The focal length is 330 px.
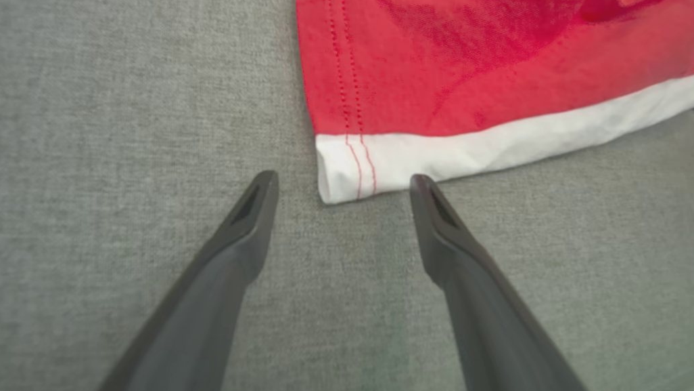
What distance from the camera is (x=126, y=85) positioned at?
0.093 m

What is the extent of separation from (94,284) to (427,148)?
11.1cm

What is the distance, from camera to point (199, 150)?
3.77 inches

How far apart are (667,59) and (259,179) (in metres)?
0.204

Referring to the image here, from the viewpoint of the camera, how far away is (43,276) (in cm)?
7.6

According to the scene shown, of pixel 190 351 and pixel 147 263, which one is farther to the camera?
pixel 147 263

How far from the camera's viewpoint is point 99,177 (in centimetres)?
8.5

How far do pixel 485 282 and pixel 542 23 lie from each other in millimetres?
134

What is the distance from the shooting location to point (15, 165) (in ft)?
0.256

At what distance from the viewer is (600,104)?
0.151 meters

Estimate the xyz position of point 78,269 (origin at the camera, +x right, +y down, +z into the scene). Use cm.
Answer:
(-6.7, 1.8, 7.9)

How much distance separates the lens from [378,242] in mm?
110

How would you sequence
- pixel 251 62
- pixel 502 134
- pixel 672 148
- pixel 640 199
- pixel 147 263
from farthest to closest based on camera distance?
1. pixel 672 148
2. pixel 640 199
3. pixel 502 134
4. pixel 251 62
5. pixel 147 263

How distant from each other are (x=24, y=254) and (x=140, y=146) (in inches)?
1.47

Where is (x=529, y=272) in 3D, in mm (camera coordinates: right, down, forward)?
(69, 29, 130)

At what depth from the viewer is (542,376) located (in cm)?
5.8

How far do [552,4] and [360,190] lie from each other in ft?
0.420

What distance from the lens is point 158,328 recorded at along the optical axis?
0.192 feet

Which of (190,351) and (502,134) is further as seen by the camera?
(502,134)

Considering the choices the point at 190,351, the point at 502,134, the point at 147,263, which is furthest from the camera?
the point at 502,134

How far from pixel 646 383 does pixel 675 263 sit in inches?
2.39

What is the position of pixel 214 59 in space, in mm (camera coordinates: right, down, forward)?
(-44, -45, 105)

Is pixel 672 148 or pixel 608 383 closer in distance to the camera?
pixel 608 383
